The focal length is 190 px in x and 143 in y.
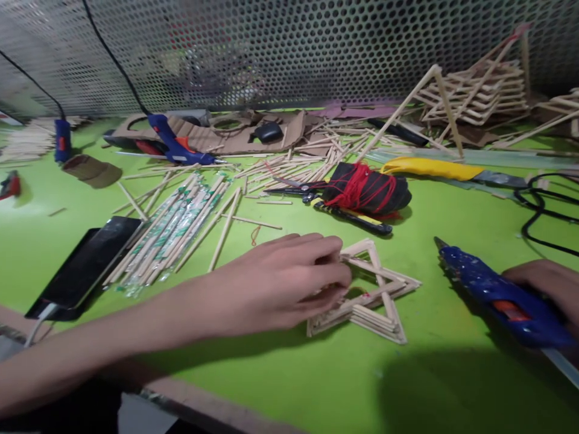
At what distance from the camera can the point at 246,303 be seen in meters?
0.118

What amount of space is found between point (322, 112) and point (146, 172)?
1.342 ft

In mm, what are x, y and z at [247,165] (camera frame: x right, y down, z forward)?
(-78, -130, 359)

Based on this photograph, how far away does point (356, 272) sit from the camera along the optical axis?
0.216 m

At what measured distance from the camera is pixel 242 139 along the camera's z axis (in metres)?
0.389

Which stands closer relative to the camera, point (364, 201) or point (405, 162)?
point (364, 201)

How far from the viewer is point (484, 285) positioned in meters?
0.149

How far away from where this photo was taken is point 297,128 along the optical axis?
33.5 cm

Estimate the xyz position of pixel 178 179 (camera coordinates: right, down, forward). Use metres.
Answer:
(-0.213, -0.096, 0.370)

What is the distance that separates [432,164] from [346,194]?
0.499ft

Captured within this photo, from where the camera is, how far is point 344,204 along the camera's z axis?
0.218m

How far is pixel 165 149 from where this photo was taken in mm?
377

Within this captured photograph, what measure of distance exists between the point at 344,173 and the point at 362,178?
0.069 ft

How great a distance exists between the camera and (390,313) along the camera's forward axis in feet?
0.506

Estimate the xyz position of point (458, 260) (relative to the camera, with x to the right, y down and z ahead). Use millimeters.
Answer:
(159, 54, 173)

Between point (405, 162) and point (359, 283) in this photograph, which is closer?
point (359, 283)

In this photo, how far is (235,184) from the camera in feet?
1.087

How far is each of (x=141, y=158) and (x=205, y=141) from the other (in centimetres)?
17.2

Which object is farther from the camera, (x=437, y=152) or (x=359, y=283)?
(x=437, y=152)

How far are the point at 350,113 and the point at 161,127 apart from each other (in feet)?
1.158

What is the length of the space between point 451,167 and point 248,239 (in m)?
0.303
